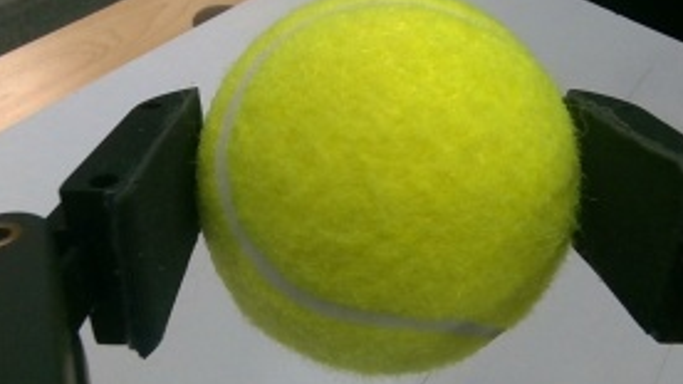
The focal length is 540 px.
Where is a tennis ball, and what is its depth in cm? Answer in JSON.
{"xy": [389, 177], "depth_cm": 8.1}
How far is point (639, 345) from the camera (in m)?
0.290
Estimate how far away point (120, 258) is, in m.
0.078
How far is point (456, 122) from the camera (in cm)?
8.3
